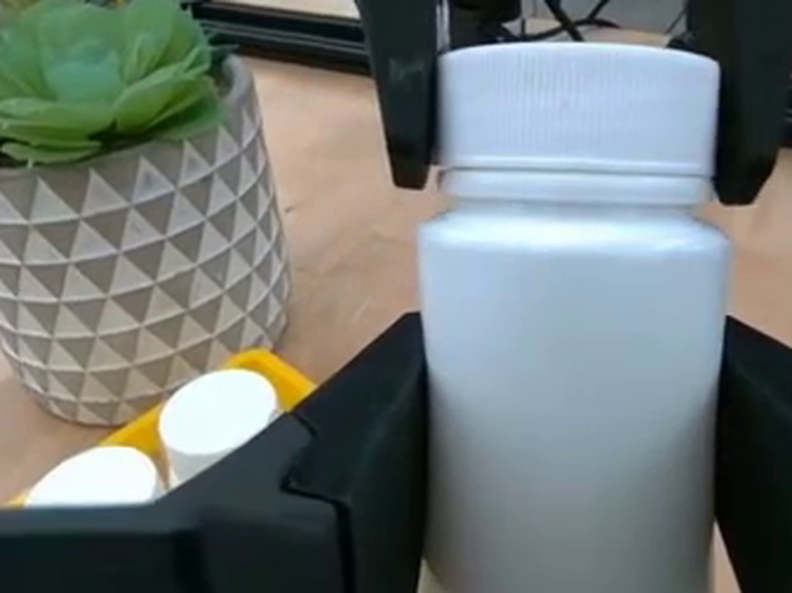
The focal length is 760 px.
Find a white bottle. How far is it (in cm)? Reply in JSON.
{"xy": [572, 260], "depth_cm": 8.0}
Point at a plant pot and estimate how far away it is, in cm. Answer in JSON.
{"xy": [123, 248], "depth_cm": 27.9}
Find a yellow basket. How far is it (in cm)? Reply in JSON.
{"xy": [137, 436], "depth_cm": 24.6}
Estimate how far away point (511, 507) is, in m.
0.084
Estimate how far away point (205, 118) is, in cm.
28.7
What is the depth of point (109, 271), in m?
0.282
